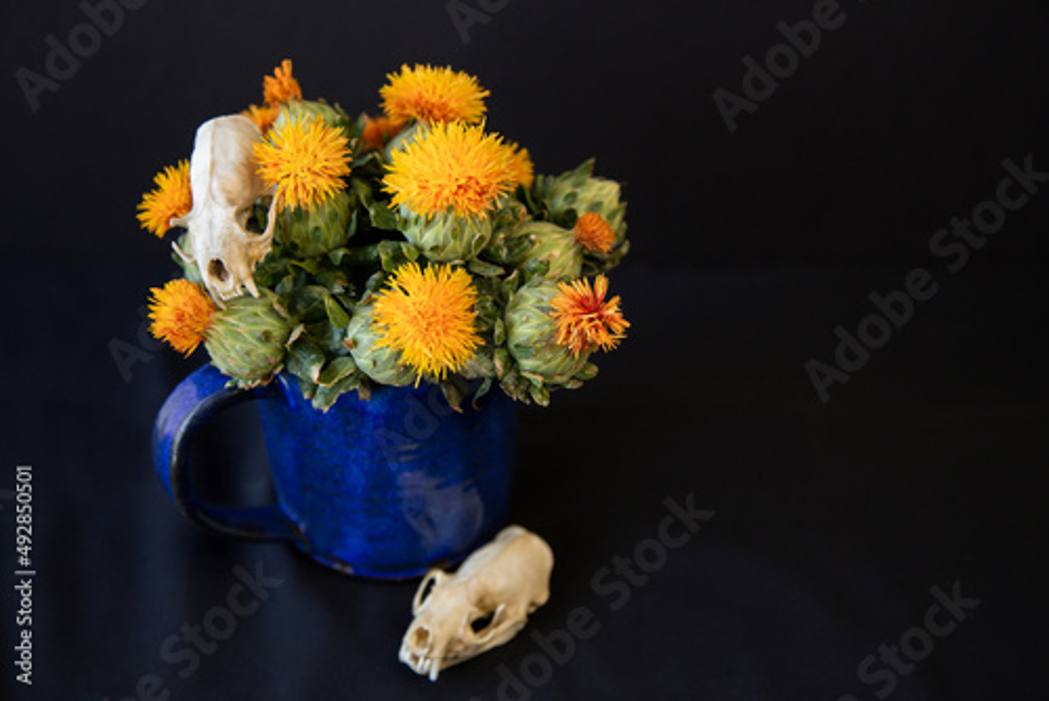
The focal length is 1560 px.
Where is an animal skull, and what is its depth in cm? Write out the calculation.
Location: (225, 206)
Endpoints: (223, 305), (225, 118)
Apparent size = √((225 - 223)² + (305 - 118)²) = 187 px
True size ≈ 5.9 cm
Depth = focal length × true size / apparent size = 1560 × 5.9 / 187 = 49.2 cm
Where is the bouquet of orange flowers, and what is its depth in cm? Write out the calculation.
Location: (387, 246)
Endpoints: (139, 217), (617, 263)
Apparent size = √((617 - 139)² + (263 - 217)²) = 480 px
True size ≈ 15.2 cm
Depth = focal length × true size / apparent size = 1560 × 15.2 / 480 = 49.4 cm
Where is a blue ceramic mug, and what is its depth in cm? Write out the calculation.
Location: (355, 471)
Endpoints: (154, 445), (506, 492)
Apparent size = √((506 - 154)² + (492 - 445)²) = 355 px
True size ≈ 12.5 cm
Depth = focal length × true size / apparent size = 1560 × 12.5 / 355 = 54.9 cm
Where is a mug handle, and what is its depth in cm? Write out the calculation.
Location: (177, 458)
Endpoints: (179, 385), (246, 538)
Apparent size = √((246 - 179)² + (538 - 385)²) = 167 px
True size ≈ 5.8 cm
Depth = focal length × true size / apparent size = 1560 × 5.8 / 167 = 54.2 cm
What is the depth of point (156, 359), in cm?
70.8
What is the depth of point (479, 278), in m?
0.507
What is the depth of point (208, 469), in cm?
64.3
